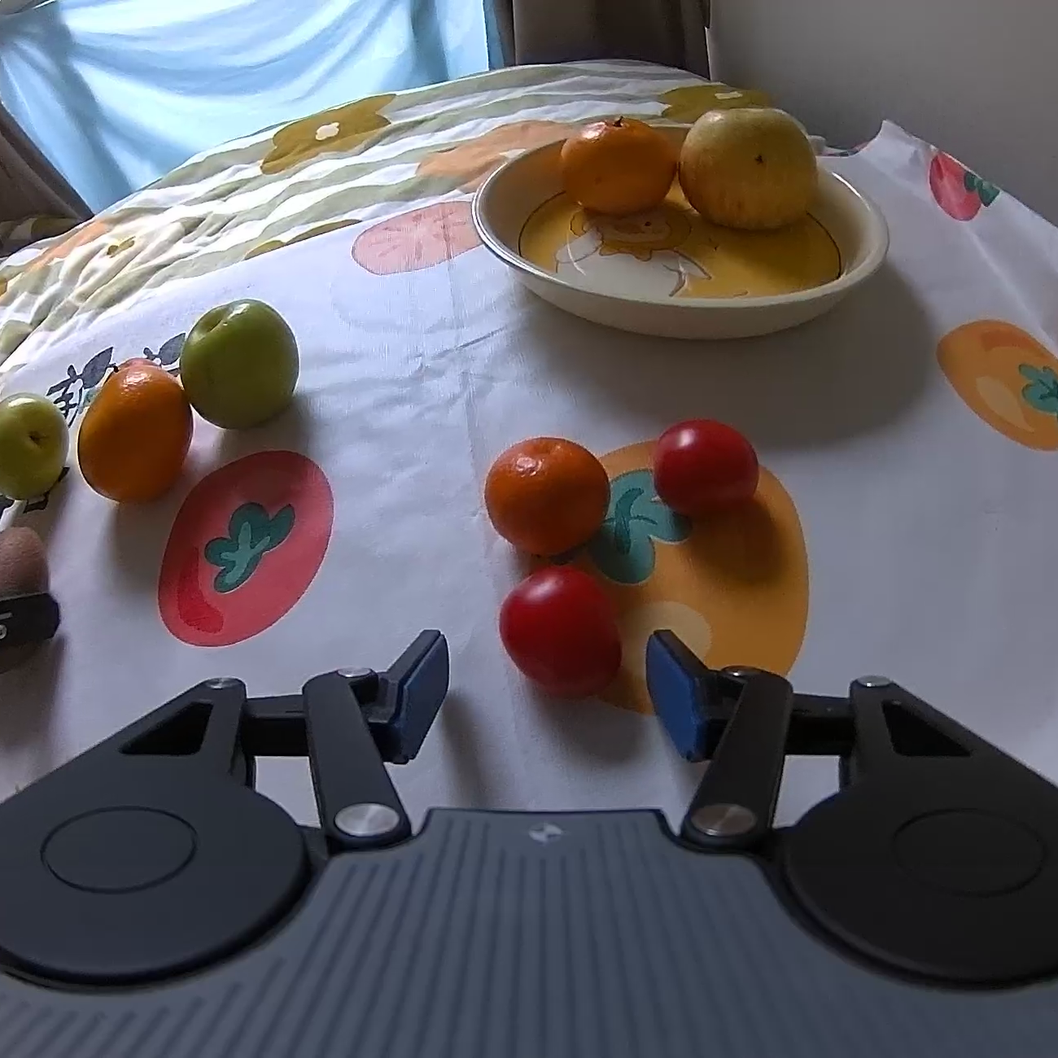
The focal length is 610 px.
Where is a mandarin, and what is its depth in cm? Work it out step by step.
Pixel: (545, 495)
Endpoints: (500, 455), (594, 535)
Size in the image = √((594 - 500)² + (535 - 455)²) = 123 px
True size ≈ 3.6 cm
Depth = focal length · true size / size in the image = 610 · 3.6 / 123 = 17.9 cm
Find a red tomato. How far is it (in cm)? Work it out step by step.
Pixel: (560, 631)
Endpoints: (552, 567), (567, 697)
Size in the image = √((567 - 552)² + (697 - 567)²) = 131 px
True size ≈ 3.4 cm
Depth = focal length · true size / size in the image = 610 · 3.4 / 131 = 15.8 cm
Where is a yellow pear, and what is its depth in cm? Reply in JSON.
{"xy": [749, 168], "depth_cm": 24.2}
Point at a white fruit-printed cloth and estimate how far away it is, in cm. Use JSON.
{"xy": [413, 343], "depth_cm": 25.9}
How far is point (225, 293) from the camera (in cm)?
31.7
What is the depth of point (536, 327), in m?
0.255
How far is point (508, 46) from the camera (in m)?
1.192
